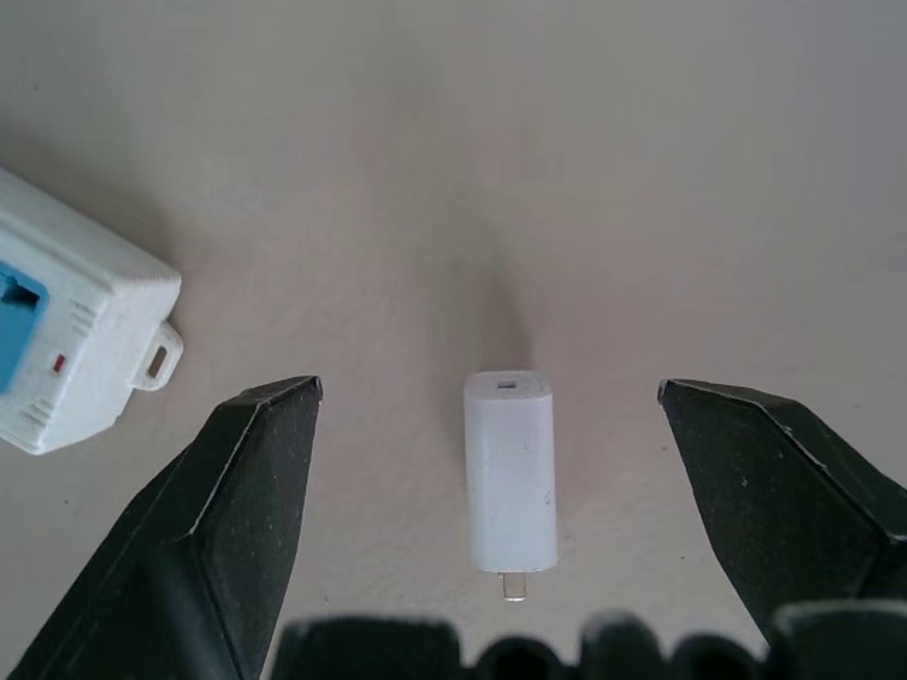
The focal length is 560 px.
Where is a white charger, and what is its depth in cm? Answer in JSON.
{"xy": [508, 404], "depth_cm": 14.1}
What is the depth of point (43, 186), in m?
0.171
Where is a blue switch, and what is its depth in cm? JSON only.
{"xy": [23, 296], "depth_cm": 14.4}
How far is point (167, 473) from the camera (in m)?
0.066
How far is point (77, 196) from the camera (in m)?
0.172
